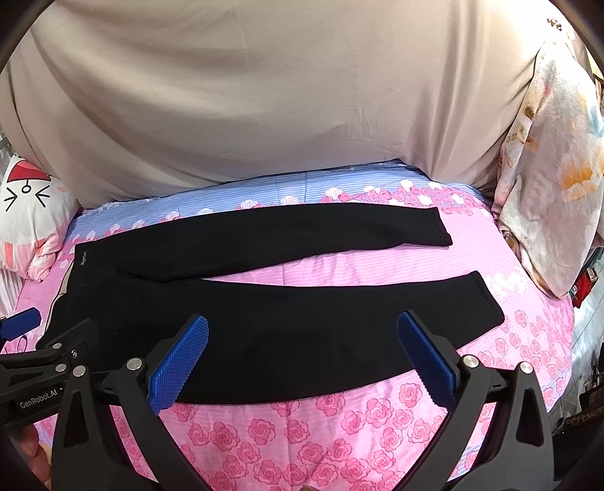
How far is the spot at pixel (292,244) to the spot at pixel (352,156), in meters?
0.260
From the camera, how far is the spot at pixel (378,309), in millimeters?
314
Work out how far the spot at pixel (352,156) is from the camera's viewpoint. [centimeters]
49.8
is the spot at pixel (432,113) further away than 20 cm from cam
Yep.
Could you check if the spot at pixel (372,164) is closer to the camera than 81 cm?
Yep.
